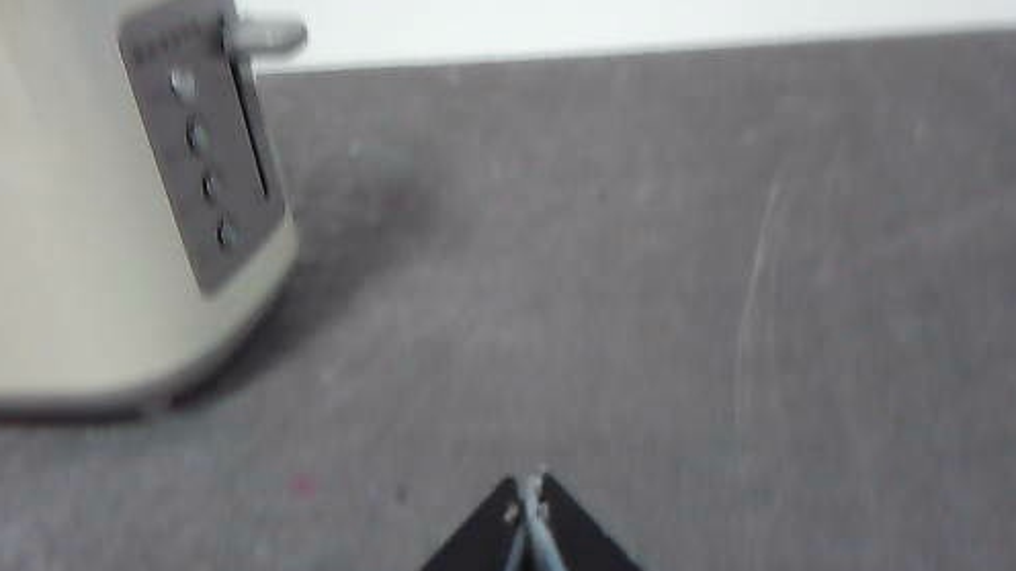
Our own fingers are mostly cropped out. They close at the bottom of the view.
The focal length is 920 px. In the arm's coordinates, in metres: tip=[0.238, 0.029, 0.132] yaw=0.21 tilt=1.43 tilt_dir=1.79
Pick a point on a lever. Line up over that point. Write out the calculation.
Lever: pixel (269, 37)
Where the gripper would land: below the picture
Error right in the picture: about -0.102 m
Error up in the picture: about 0.272 m
Picture right, in the arm's axes = (cos(yaw), sin(yaw)) = (cos(0.21), sin(0.21)) = (0.978, 0.208)
Picture up, in the arm's axes = (-sin(yaw), cos(yaw)) = (-0.208, 0.978)
Move = error right * picture right + error up * picture up = -0.102 * (0.978, 0.208) + 0.272 * (-0.208, 0.978) = (-0.156, 0.245) m
Goal = tip + move = (0.238, 0.029) + (-0.156, 0.245) = (0.082, 0.274) m
Length of the move = sqrt((-0.156)^2 + 0.245^2) = 0.290 m
Lined up before the move (within 0.02 m)? 0.290 >= 0.02, so no
